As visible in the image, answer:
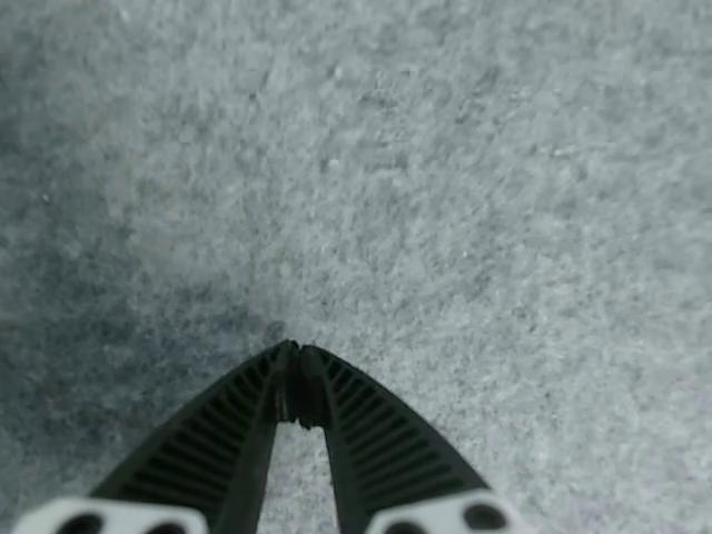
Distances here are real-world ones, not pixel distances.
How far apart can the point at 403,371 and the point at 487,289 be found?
0.03 m

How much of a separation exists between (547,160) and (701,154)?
0.04 metres

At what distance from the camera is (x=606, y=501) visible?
134mm

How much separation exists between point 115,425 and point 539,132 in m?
0.14

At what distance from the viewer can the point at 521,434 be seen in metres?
0.14

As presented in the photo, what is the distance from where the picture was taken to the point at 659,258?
5.46 inches

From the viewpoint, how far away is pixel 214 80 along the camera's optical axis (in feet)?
0.44

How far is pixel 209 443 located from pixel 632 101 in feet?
0.45

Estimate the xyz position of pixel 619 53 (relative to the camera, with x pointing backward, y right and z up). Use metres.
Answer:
(-0.140, 0.075, 0.057)

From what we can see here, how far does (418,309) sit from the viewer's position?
5.34 inches

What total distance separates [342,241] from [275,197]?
2.1 cm

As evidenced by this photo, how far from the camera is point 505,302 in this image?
0.448ft

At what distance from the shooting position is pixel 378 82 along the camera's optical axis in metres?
0.14

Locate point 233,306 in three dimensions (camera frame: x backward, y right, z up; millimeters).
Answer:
(-133, -30, -12)

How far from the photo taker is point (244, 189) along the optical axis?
0.13 m

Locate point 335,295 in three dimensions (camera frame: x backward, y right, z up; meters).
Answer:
(-0.134, -0.003, -0.009)

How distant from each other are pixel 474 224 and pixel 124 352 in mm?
99

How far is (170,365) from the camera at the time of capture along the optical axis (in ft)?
0.43
